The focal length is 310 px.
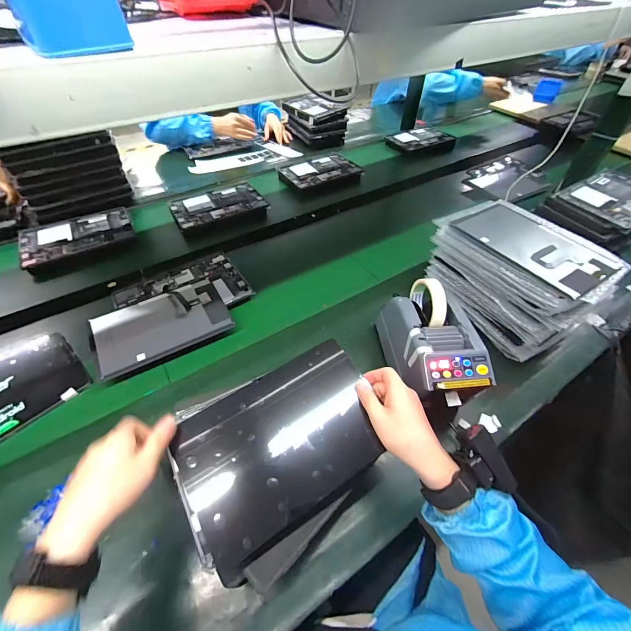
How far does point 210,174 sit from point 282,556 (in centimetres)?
111.4

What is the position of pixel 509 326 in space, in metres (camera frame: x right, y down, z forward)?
(0.372, 0.022, 0.604)

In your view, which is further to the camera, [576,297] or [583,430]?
[583,430]

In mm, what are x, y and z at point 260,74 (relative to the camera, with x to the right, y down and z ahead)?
(-57, -247, 323)

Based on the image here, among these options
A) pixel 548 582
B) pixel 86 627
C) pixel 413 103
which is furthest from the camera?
pixel 413 103

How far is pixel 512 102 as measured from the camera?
5.883 feet

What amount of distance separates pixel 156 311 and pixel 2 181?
619 mm

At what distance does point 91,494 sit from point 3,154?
0.887 metres

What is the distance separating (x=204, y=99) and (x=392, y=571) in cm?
73.6

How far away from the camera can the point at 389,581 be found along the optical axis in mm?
528

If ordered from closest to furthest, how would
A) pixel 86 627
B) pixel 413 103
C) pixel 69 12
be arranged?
pixel 69 12 → pixel 86 627 → pixel 413 103

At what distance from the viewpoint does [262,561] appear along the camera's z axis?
1.230 ft

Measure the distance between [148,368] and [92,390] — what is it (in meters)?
0.096

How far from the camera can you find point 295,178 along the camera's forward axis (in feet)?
3.394

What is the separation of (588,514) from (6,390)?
56.98 inches

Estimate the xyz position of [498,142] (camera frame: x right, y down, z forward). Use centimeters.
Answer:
(90.3, -85.4, 155.0)

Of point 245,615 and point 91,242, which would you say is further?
point 91,242

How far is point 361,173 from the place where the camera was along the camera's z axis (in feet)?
3.544

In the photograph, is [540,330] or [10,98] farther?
[540,330]

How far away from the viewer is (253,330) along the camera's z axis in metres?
0.702

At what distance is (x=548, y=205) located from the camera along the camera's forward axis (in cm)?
82.8

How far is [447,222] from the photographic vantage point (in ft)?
2.110

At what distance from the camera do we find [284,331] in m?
0.634
